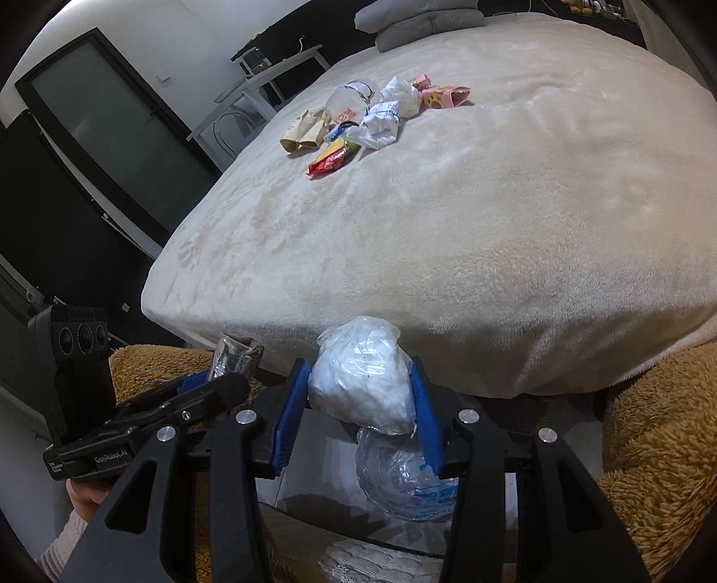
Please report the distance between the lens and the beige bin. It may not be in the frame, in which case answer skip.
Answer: skip
From the surface at (397, 418), how far is the table @ (268, 76)? It may not be in the frame, in which case answer skip.
Answer: Best guess: 153.1cm.
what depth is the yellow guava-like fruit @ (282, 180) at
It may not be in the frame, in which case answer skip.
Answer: skip
